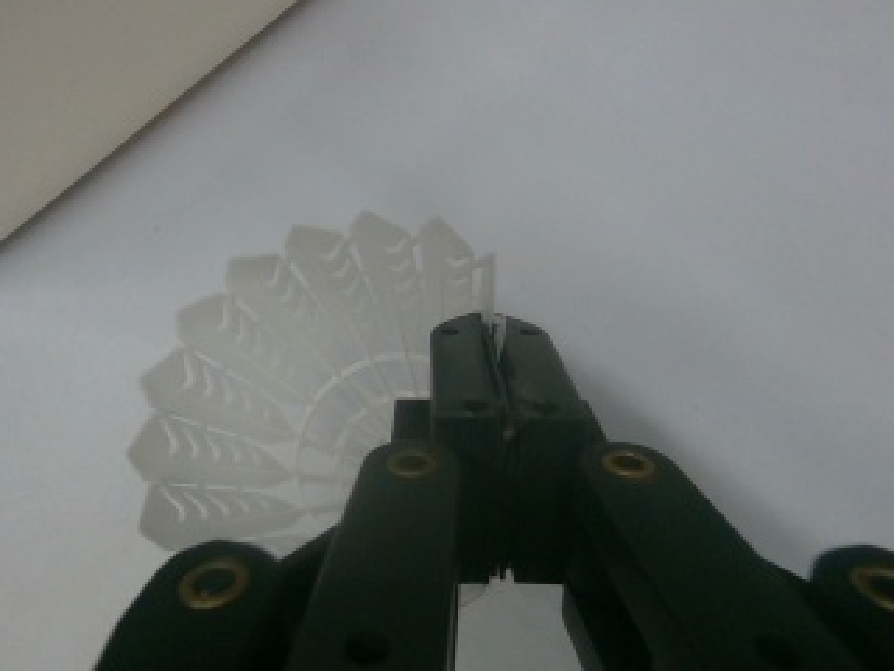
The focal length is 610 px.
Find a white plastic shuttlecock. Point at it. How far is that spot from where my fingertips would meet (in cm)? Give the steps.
Where the fingertips would meet: pixel (471, 381), depth ≈ 11.2 cm
White plastic shuttlecock: pixel (294, 364), depth ≈ 18.3 cm
Forward = object depth - fingertip depth = 18.3 - 11.2 = 7.1 cm
Right of the fingertips ≈ -4.7 cm
Down from the fingertips ≈ 0.0 cm
Straight-line distance = √(forward² + right² + down²) = √(7.1² + (-4.7)² + 0.0²) = 8.5 cm
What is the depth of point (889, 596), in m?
0.056
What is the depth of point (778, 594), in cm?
5.4
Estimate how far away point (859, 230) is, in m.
0.191
